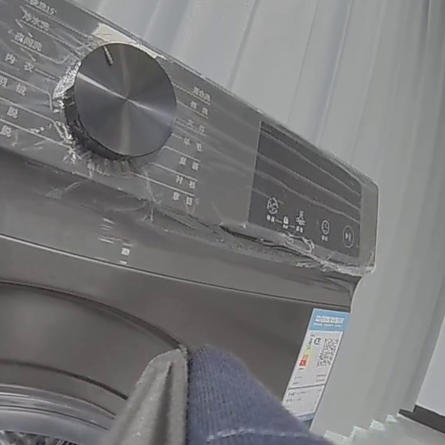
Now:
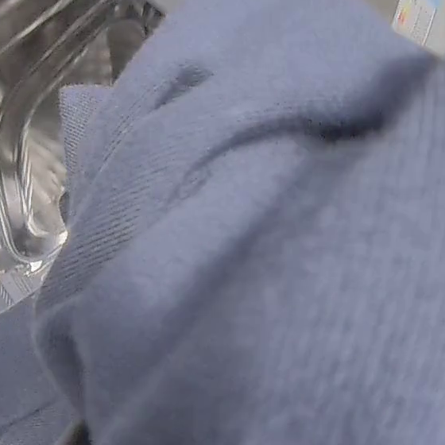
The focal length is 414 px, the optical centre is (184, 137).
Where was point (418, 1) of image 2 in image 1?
[323, 338]
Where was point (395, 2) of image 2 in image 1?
[295, 351]
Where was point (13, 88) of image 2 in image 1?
out of view
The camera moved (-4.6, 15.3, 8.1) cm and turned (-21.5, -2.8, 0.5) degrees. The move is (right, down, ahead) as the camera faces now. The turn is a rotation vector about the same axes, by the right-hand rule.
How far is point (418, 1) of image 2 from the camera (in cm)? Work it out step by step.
In image 1: (323, 338)
Lens distortion: too large to triangulate
Depth by eye ≈ 29.3 cm
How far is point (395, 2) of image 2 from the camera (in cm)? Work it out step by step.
In image 1: (295, 351)
Lens distortion: too large to triangulate
Depth by eye ≈ 27.6 cm
